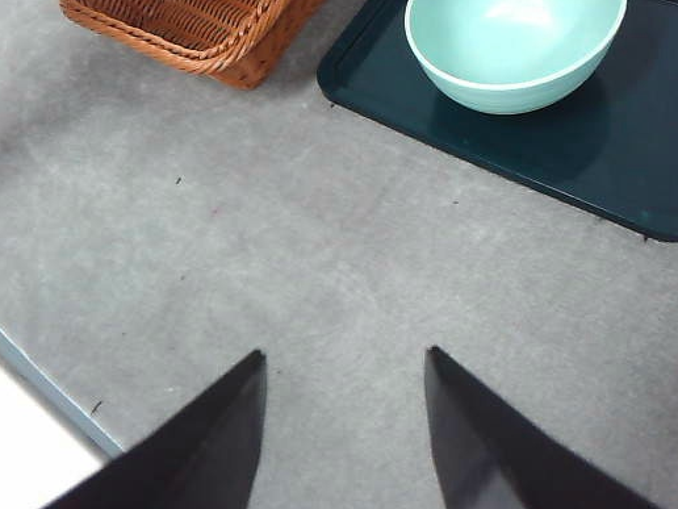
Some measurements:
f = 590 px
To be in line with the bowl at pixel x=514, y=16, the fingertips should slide 111 millimetres right.
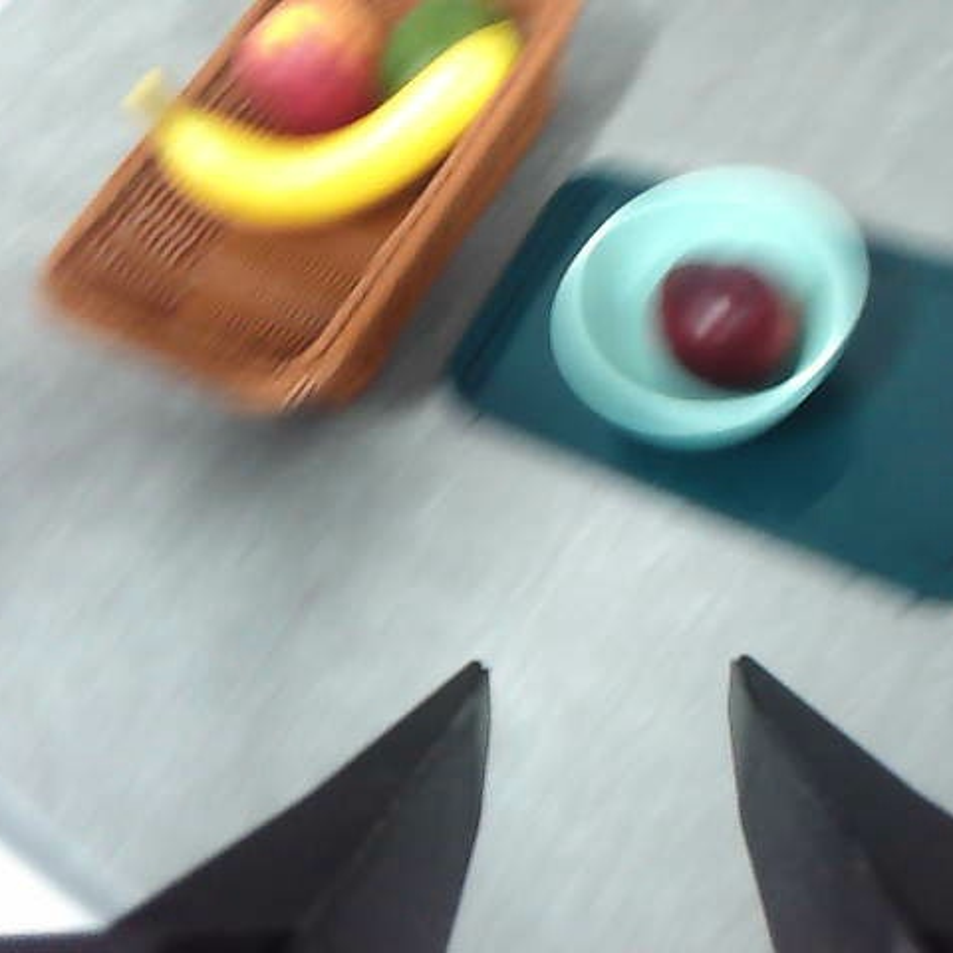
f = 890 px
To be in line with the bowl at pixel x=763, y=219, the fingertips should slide 67 millimetres right.
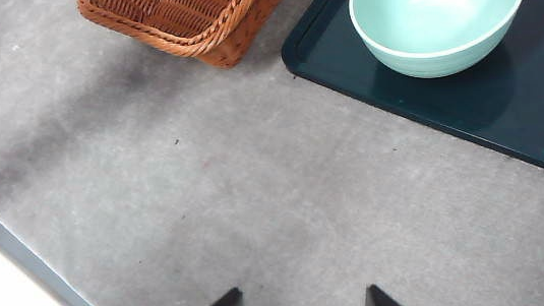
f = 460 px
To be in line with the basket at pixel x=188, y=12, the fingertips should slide 116 millimetres left.
